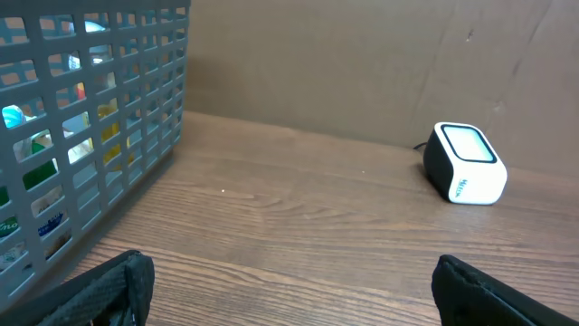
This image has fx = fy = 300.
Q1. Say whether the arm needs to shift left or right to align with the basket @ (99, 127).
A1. Left.

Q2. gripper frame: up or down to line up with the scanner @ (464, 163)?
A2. Down.

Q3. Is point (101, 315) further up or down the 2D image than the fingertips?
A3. Down.

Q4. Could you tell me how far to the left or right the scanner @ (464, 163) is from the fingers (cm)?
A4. Right: 26.1cm.

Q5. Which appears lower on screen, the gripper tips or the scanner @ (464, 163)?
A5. The gripper tips.

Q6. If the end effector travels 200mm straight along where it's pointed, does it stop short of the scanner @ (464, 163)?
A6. Yep.

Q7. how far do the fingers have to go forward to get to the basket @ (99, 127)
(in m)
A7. 0.172m.

